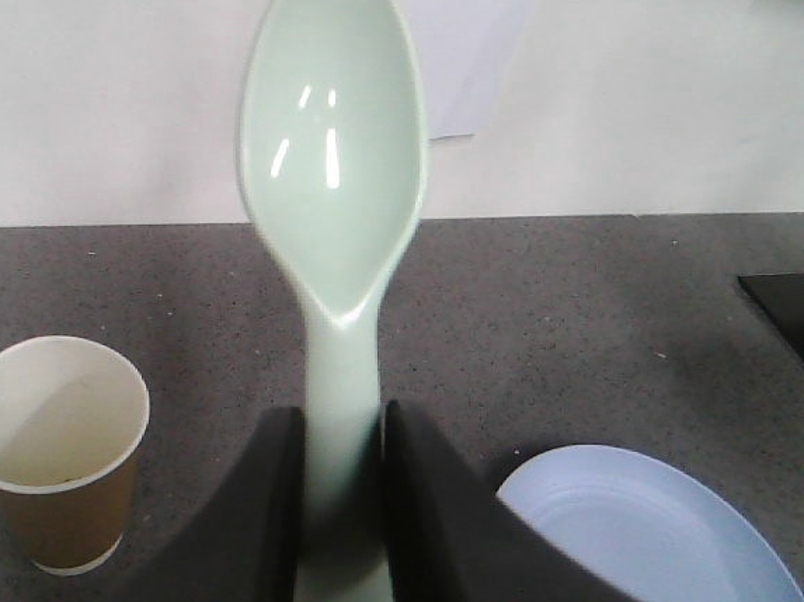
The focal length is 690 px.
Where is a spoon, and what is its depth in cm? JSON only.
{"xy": [331, 115], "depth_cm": 13.7}
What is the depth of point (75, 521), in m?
0.344
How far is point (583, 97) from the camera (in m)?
0.640
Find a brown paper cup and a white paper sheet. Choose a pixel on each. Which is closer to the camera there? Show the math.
Brown paper cup: pixel (51, 418), depth: about 39.5 cm
White paper sheet: pixel (465, 14), depth: about 53.3 cm
Compare the depths: 39.5 < 53.3
Closer to the camera: brown paper cup
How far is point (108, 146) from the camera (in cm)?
56.2
